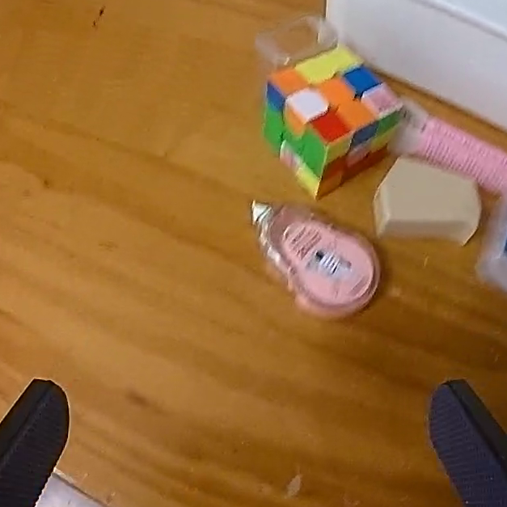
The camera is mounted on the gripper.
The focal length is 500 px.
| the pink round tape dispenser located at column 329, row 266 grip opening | 4.3 centimeters |
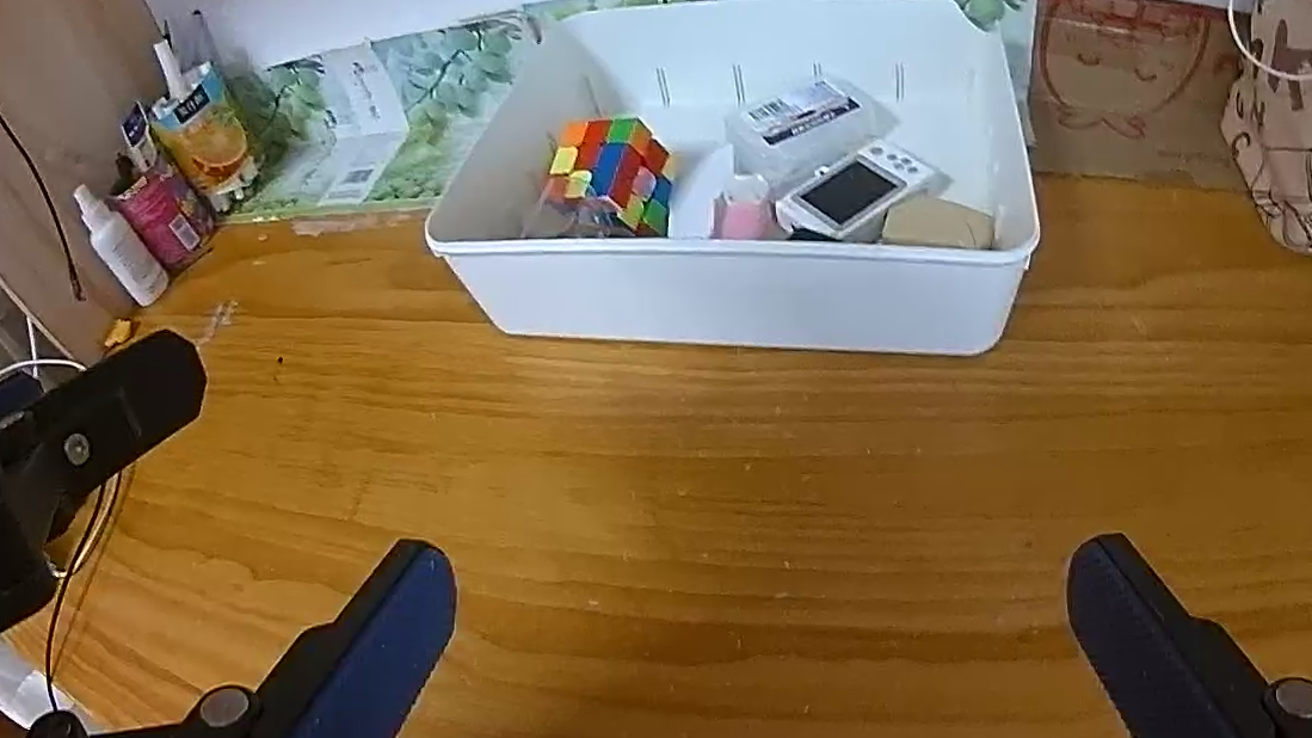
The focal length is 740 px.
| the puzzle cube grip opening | 7.5 centimeters |
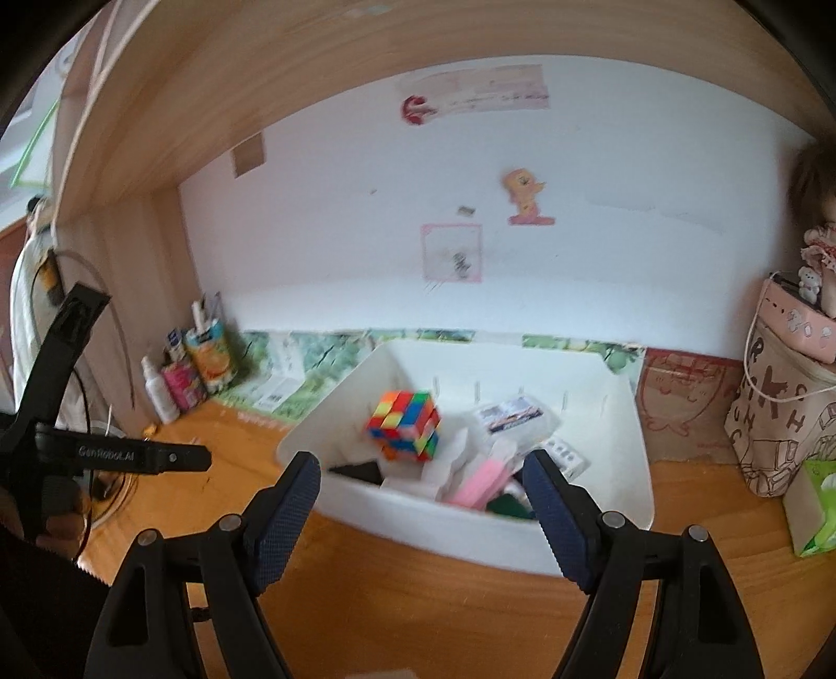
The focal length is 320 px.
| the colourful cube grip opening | 7.0 centimeters |
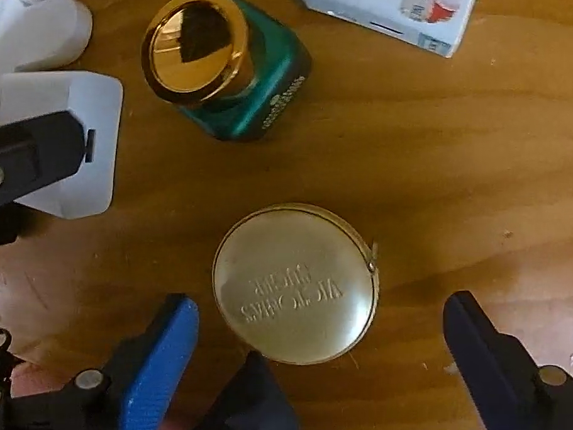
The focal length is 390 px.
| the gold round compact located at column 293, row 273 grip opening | 5.1 centimeters |
